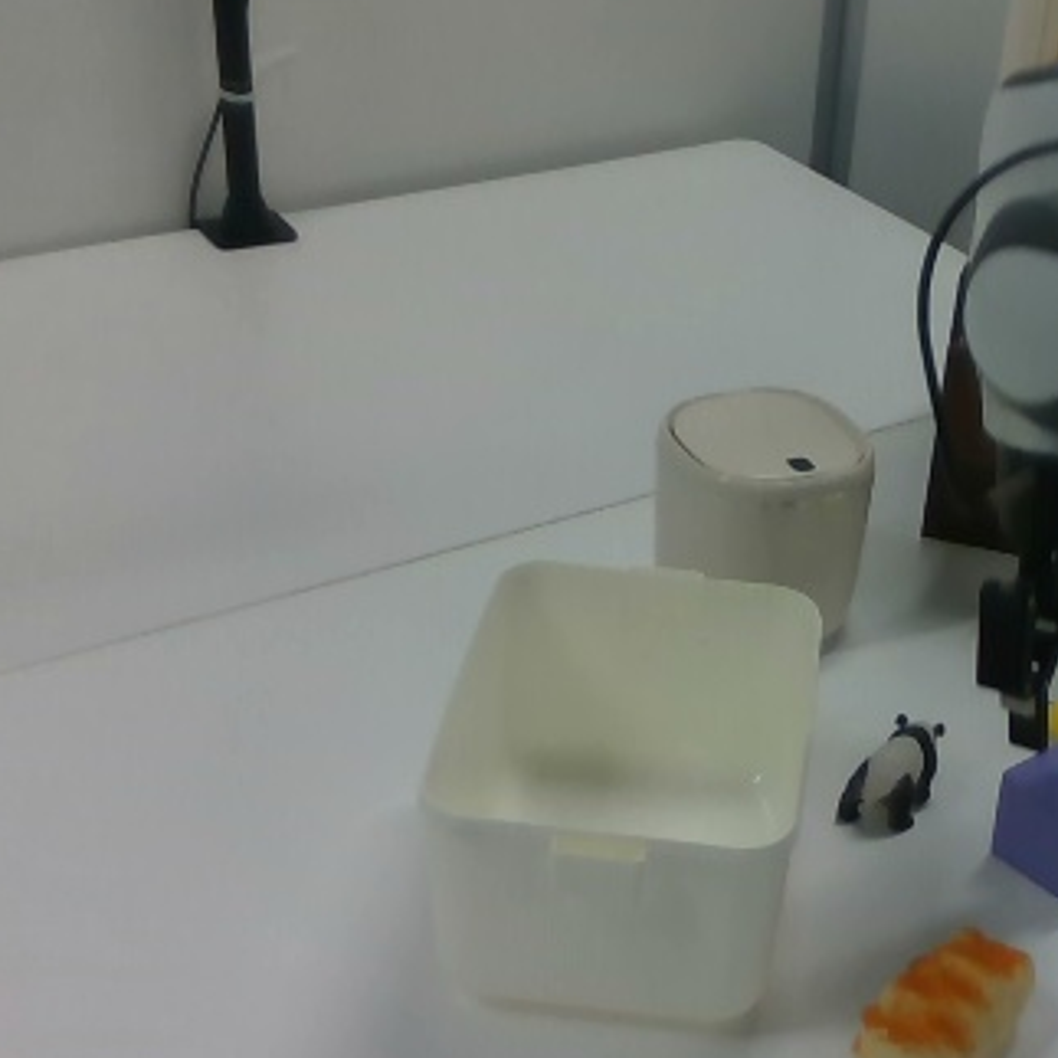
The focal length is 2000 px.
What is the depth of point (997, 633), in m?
1.014
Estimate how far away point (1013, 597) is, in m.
1.002
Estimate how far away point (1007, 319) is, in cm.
83.7
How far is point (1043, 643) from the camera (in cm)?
103.6
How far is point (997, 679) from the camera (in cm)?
102.6
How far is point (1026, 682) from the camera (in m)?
1.021
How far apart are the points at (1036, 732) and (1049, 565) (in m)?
0.094
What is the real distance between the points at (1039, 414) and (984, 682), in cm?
20.8
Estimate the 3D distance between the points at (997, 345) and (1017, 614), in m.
0.194
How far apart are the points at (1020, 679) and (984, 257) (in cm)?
25.0
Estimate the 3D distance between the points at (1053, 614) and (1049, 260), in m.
0.262
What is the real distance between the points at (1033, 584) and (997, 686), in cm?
5.5
